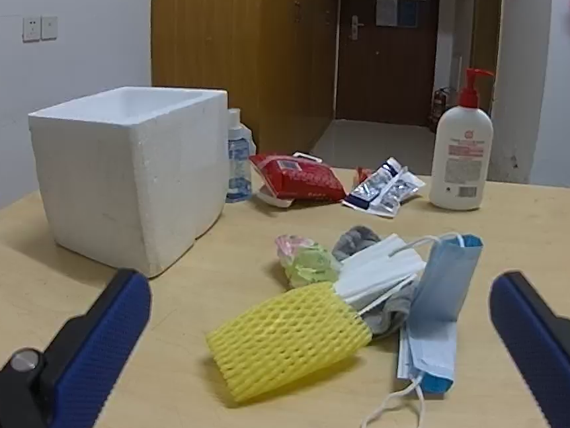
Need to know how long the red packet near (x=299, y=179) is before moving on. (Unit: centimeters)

About 11.0 centimeters, I think.

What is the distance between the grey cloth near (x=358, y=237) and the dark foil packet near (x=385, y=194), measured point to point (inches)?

Roughly 5.7 inches in a straight line.

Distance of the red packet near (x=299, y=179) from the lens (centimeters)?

That's 53.5 centimeters.

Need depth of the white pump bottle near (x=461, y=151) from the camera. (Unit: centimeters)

Maybe 52.6 centimeters.

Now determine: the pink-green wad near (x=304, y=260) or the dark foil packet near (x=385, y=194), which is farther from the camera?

My answer is the dark foil packet.

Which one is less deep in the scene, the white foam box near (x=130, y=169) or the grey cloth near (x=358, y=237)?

Looks like the white foam box.

